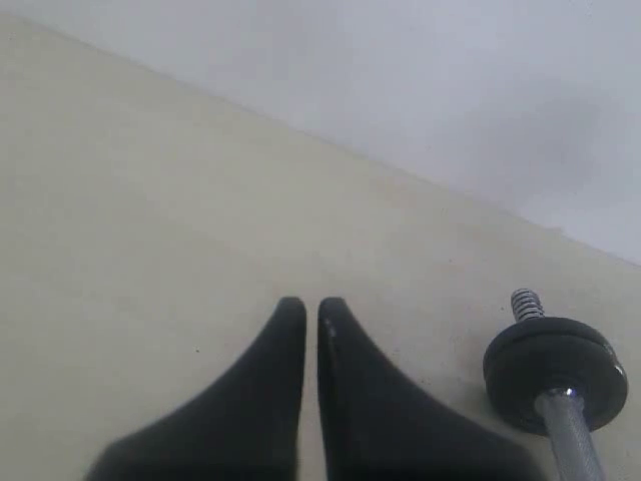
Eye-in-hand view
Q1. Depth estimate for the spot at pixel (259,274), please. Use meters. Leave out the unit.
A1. 0.390

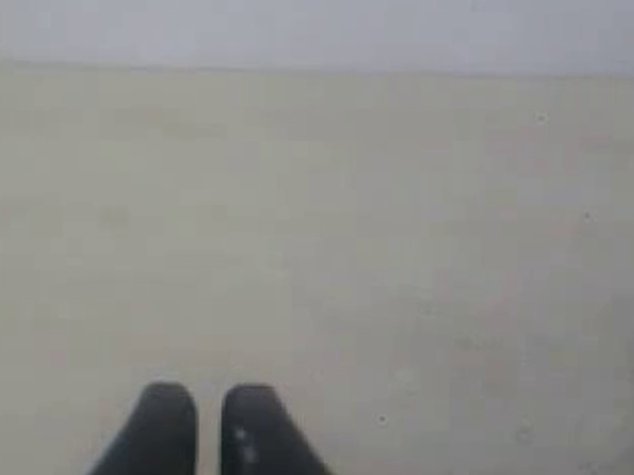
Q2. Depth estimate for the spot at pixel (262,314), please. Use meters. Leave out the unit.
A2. 0.424

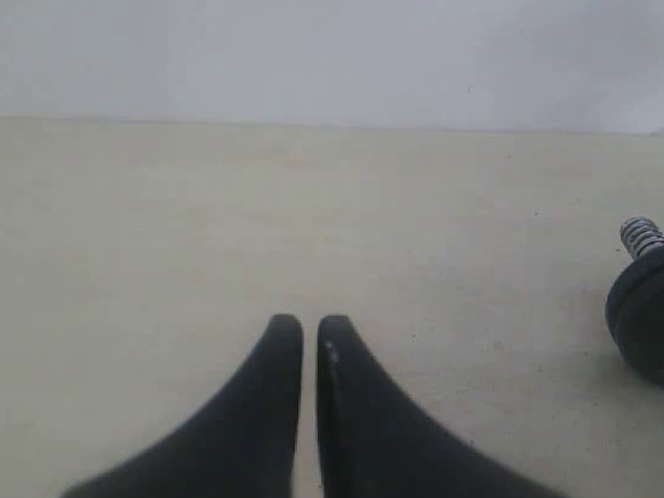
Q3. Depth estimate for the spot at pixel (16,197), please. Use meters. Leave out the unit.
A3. 0.498

